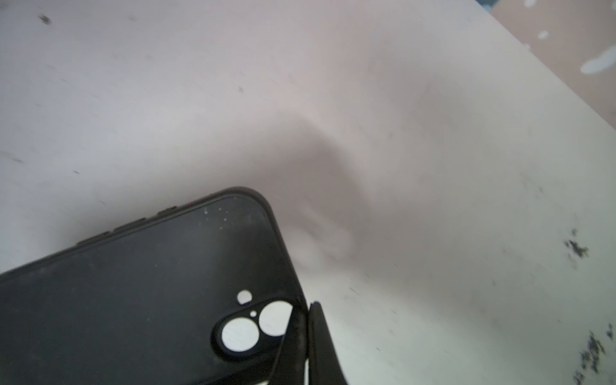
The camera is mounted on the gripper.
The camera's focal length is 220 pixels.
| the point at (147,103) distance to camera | 5.8 in |
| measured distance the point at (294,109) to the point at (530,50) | 10.7 in |
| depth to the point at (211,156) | 6.0 in |
